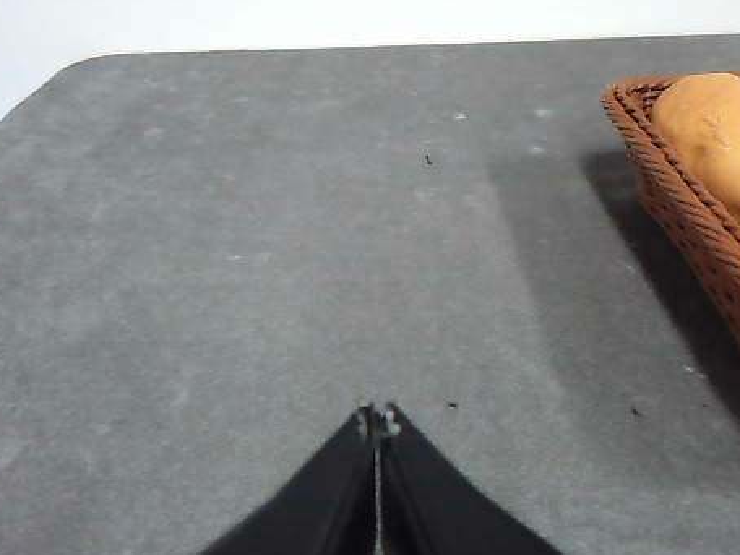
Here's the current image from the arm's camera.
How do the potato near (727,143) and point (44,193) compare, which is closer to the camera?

potato near (727,143)

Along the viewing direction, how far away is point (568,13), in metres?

0.705

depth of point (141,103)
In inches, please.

24.4

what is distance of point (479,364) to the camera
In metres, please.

0.322

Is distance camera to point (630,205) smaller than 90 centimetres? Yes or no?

Yes.

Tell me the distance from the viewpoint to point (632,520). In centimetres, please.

25.1

